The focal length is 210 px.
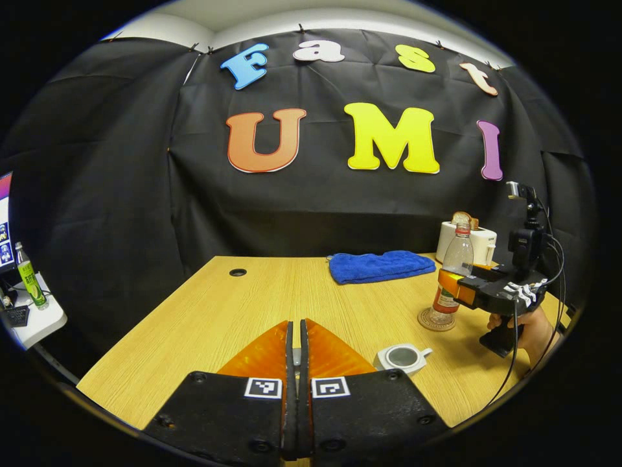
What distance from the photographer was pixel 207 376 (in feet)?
0.199

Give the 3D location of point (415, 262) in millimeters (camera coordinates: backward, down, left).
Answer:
(-599, 102, -336)

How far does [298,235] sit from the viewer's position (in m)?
0.743

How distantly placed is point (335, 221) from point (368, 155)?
0.297m

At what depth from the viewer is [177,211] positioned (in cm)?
71.9

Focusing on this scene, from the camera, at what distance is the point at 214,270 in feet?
1.951

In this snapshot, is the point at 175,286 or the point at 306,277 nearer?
the point at 306,277

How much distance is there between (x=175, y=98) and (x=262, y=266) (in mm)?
968

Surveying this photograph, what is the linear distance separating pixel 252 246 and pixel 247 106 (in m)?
0.675

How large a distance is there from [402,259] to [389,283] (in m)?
0.141

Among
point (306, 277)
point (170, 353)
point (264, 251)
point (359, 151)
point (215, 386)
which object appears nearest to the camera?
point (215, 386)

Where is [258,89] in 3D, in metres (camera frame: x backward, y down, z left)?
(-0.680, -0.718, 0.217)

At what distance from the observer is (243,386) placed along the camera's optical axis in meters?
0.059

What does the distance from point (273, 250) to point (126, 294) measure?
605mm

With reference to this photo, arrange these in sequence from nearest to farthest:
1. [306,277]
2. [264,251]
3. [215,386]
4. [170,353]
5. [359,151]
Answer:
[215,386], [170,353], [306,277], [359,151], [264,251]

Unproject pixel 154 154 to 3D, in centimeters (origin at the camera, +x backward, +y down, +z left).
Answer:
(-58.9, -36.0, 60.9)

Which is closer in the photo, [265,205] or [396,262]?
[396,262]

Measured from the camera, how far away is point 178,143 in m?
0.664

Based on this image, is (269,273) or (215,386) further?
(269,273)

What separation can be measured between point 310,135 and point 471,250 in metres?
0.661

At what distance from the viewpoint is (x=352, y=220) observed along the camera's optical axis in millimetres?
710

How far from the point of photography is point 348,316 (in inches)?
15.37

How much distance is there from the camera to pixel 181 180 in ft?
2.339
